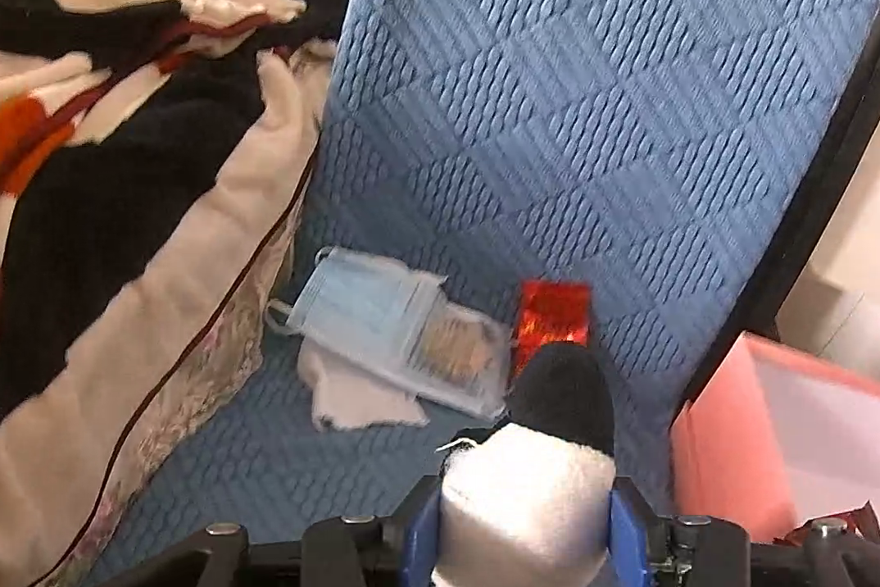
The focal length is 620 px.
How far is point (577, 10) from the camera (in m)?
0.37
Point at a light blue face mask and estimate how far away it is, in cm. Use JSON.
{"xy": [384, 316], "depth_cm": 45.8}
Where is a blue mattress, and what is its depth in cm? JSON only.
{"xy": [598, 52], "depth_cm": 38.6}
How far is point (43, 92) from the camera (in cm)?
24.9
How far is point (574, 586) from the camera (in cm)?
13.8
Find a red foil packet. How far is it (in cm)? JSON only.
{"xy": [552, 311], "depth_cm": 50.0}
